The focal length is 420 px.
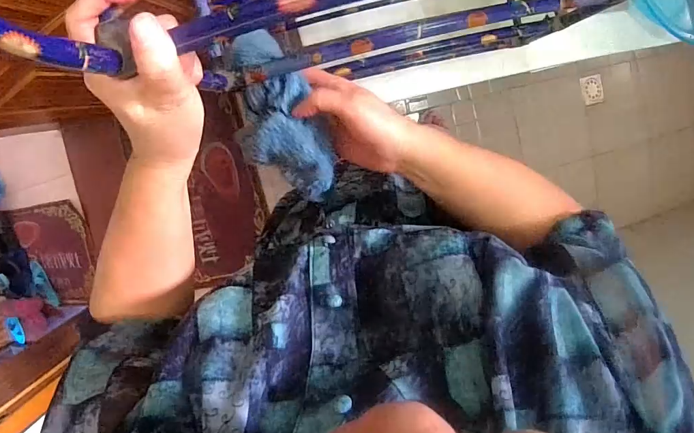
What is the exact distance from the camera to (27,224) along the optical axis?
160.2 cm

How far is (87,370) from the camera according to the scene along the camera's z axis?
0.25 meters

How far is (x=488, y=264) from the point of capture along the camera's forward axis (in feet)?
0.84

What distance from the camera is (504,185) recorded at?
35.5 cm

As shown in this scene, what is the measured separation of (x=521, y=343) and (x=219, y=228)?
4.810 ft

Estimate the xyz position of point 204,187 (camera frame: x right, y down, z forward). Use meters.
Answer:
(-0.535, -0.106, 1.515)

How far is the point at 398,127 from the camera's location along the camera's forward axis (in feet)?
1.15

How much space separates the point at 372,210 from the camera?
45.5cm

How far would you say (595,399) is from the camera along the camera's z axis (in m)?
0.18

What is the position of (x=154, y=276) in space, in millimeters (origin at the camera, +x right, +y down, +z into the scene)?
(-148, 50, 302)

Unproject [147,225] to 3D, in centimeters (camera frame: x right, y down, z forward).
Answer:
(-14.0, 0.8, 27.4)

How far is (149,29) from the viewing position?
0.540 ft

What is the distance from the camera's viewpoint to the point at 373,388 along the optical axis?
0.22 m
